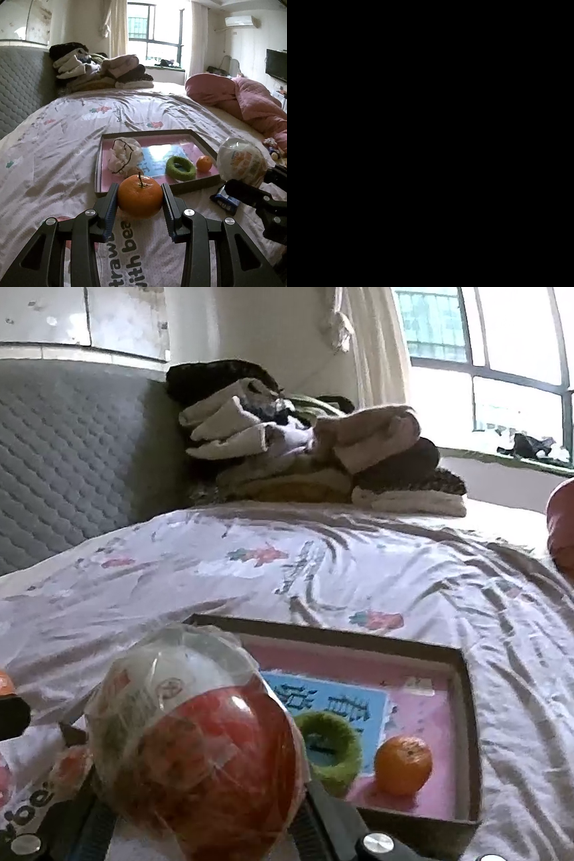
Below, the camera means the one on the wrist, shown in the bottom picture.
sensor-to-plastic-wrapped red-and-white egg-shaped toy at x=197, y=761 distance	0.07 m
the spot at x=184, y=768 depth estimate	0.07 m
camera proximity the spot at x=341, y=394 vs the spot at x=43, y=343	The spot at x=43, y=343
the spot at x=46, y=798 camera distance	0.22 m
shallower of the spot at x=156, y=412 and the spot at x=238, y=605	The spot at x=238, y=605
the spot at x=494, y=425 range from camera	3.01 m
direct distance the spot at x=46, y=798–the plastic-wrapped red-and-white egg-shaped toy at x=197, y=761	0.24 m
